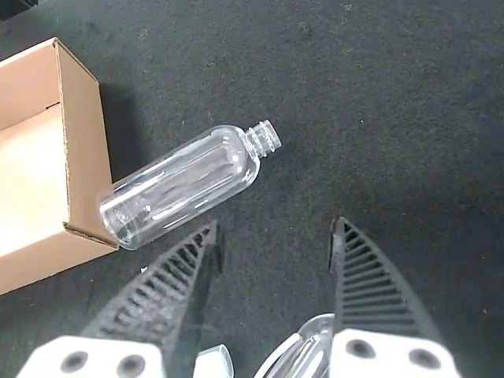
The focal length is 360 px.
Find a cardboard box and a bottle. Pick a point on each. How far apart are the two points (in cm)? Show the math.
Cardboard box: at (55, 169), depth ≈ 27.7 cm
Bottle: at (210, 168), depth ≈ 20.3 cm
Gap across the image ≈ 12.7 cm
Depth gap = 27.7 − 20.3 = 7.4 cm
Total distance = √(gap across the image² + depth gap²) = √(12.7² + 7.4²) = 14.7 cm
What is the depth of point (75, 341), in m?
0.079
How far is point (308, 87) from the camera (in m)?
0.249
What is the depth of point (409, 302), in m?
0.089
